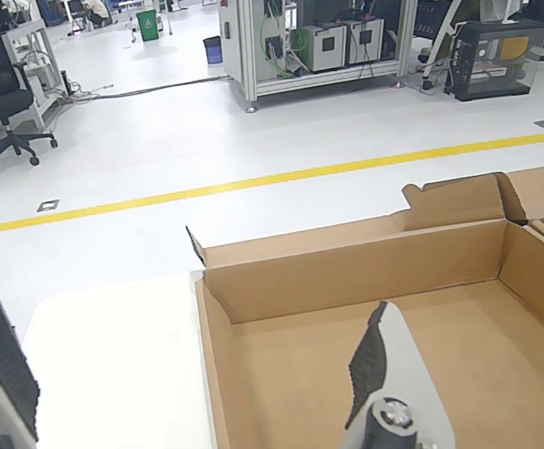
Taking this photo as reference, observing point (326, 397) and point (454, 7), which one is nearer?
point (326, 397)

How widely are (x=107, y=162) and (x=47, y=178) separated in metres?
0.435

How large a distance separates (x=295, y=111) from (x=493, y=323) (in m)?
2.775

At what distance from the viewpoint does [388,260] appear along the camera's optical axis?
0.417 meters

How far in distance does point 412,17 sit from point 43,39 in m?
3.349

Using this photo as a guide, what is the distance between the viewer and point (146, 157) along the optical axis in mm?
2548

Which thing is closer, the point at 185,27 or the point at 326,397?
the point at 326,397

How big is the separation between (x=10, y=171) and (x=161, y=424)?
2954mm

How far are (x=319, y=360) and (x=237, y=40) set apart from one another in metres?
2.930

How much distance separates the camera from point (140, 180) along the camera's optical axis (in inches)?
90.21

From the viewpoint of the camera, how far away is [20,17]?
10.850 ft

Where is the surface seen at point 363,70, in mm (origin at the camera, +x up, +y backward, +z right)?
(1154, -3261, 667)

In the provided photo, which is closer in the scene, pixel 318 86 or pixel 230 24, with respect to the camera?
pixel 230 24

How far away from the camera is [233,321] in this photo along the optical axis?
1.298ft

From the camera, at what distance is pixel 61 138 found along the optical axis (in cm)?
300.1

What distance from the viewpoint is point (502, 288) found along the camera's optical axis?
1.434ft

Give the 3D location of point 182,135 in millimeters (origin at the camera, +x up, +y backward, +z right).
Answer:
(656, -2807, -647)

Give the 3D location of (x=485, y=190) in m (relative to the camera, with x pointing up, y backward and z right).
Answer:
(0.034, -0.467, 0.225)

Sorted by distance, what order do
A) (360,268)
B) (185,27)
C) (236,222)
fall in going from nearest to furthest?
(360,268) < (236,222) < (185,27)

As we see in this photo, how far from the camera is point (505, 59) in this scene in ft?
10.228

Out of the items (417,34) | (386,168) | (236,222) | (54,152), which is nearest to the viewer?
(236,222)

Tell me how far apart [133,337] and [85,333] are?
0.060m

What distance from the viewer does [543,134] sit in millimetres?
2565
